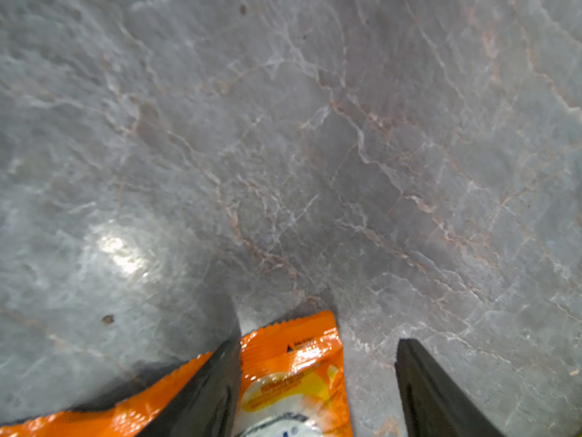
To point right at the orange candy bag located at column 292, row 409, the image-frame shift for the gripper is down.
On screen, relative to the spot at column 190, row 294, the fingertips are lower.
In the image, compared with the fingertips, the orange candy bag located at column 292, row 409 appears lower.
